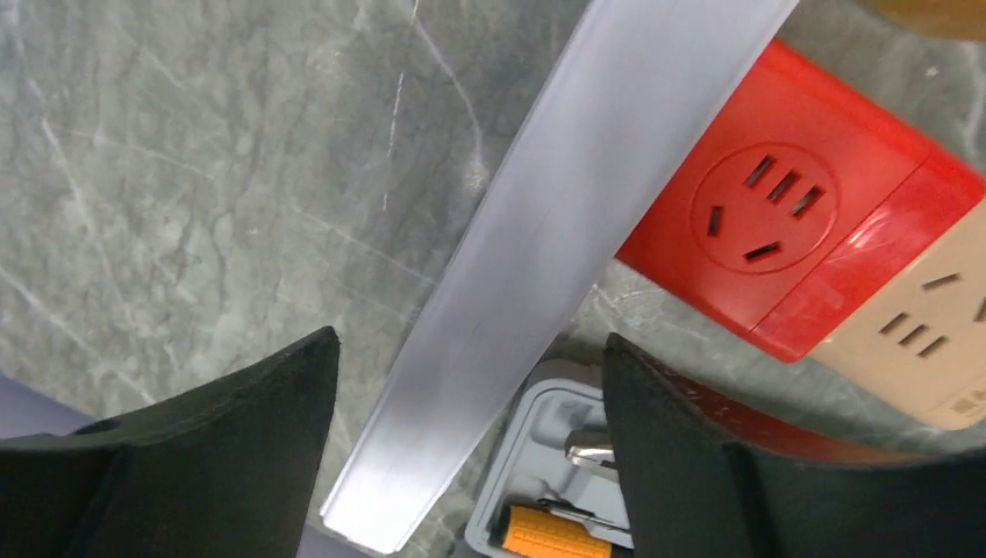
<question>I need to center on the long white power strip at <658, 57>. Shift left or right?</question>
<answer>Right</answer>
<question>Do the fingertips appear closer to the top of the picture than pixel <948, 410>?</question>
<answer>Yes</answer>
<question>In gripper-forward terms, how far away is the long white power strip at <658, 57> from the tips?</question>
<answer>0.7 centimetres</answer>
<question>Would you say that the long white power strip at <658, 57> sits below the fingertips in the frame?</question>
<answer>No</answer>
